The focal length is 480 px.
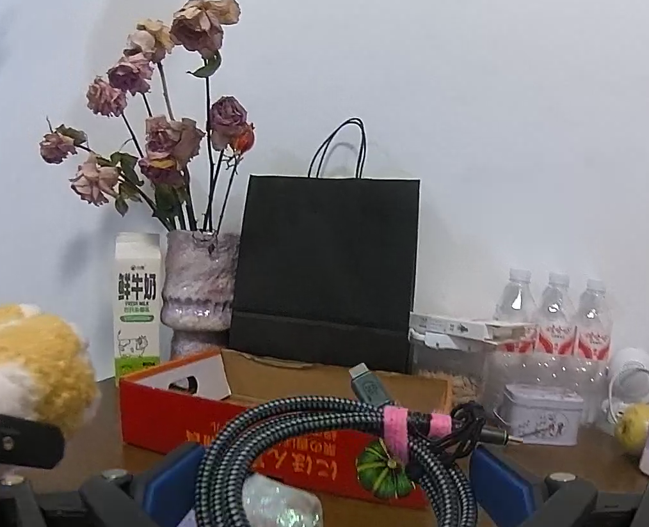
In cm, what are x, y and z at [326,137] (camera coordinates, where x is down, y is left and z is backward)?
(-20.9, -0.2, -76.5)

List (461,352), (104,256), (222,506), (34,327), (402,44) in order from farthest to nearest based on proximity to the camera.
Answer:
(104,256), (402,44), (461,352), (34,327), (222,506)

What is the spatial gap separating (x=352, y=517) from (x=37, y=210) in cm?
93.4

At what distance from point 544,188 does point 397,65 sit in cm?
31.0

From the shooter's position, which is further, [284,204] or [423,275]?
[423,275]

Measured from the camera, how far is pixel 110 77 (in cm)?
56.0

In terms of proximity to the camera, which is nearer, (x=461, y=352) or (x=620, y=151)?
(x=461, y=352)

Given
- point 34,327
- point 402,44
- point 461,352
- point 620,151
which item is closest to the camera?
point 34,327

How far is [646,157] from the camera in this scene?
0.636 m

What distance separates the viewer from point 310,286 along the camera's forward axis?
64.7 centimetres

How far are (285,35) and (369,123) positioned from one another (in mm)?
237

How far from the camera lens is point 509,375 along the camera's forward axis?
0.630 m

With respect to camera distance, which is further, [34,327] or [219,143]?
[219,143]

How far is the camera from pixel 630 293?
0.639 meters

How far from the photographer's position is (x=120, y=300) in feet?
2.149

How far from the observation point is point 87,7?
0.907 meters

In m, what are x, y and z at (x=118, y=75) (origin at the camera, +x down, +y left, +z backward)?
(-0.259, 0.272, -0.560)

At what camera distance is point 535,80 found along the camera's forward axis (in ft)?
2.248

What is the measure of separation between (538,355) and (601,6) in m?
0.633

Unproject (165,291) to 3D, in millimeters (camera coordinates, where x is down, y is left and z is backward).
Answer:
(37, 238, -686)

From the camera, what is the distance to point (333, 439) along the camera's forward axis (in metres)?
0.380

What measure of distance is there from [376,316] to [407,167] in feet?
0.847
